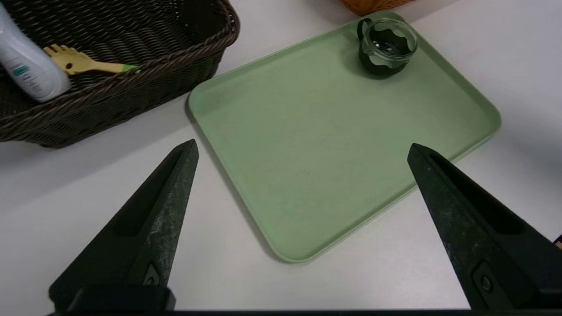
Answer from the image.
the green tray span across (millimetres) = 272
